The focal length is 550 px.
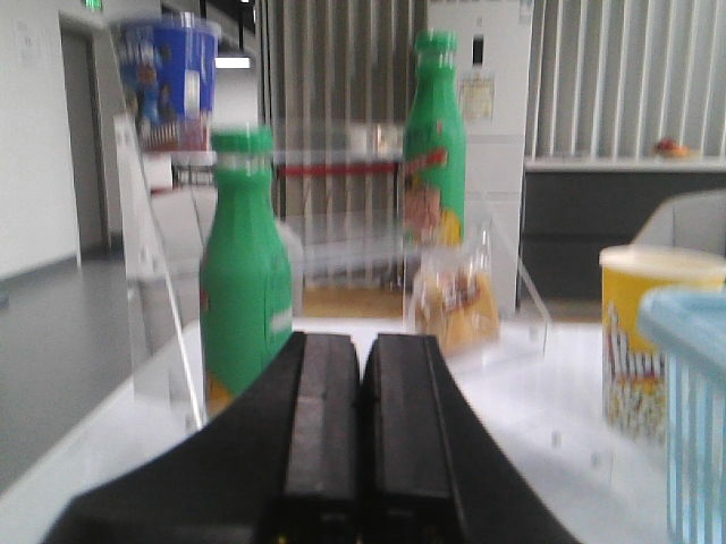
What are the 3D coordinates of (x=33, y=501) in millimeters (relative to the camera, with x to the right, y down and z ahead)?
(-280, 216, 474)

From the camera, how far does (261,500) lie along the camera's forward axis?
2.61 inches

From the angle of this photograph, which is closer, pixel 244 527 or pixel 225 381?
pixel 244 527

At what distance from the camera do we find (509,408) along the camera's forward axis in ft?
2.11

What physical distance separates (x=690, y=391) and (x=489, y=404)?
0.31 metres

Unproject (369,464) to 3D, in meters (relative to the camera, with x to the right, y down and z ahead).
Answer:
(0.001, 0.030, 0.077)

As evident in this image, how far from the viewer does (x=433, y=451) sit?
3.09 inches

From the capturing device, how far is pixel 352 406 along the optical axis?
0.09 meters

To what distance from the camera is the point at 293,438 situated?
3.14 inches

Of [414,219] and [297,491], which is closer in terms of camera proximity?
[297,491]

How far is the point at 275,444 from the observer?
0.08 m

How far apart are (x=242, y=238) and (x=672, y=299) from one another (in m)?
0.32

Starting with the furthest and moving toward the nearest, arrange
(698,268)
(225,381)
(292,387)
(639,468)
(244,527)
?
1. (698,268)
2. (639,468)
3. (225,381)
4. (292,387)
5. (244,527)

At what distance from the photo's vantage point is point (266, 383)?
0.09m

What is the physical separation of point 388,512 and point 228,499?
0.02 metres

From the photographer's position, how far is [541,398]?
26.31 inches

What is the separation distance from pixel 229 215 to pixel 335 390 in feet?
0.99

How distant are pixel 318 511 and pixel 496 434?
56.0 centimetres

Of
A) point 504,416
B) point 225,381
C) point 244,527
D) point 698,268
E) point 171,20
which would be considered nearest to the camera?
point 244,527

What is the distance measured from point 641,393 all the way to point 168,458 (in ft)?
1.96

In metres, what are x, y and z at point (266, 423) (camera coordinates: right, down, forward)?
(-0.014, 0.026, 0.082)

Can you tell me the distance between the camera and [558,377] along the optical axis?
0.73 metres

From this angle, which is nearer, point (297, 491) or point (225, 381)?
point (297, 491)
